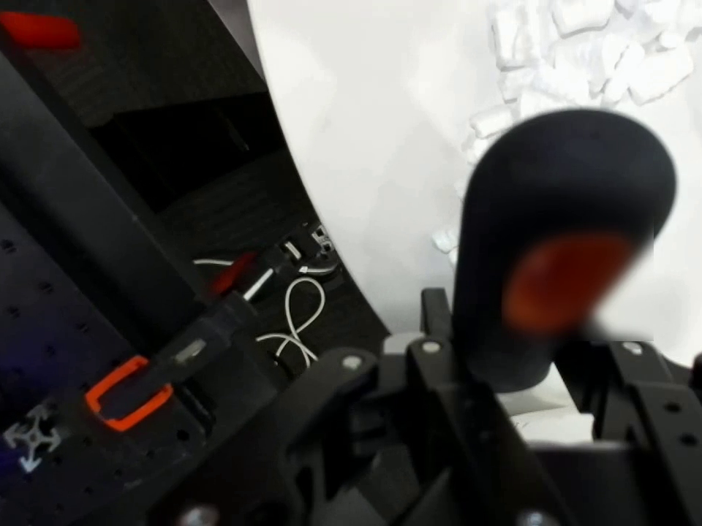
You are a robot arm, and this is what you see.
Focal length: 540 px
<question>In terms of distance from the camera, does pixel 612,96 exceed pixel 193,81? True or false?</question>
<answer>False.</answer>
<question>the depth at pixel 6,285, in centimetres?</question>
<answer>26.8 cm.</answer>
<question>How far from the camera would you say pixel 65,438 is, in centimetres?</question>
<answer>29.7 cm.</answer>
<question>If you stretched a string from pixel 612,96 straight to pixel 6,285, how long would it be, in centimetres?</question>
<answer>32.0 cm.</answer>
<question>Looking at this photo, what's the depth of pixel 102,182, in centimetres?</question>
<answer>26.3 cm.</answer>
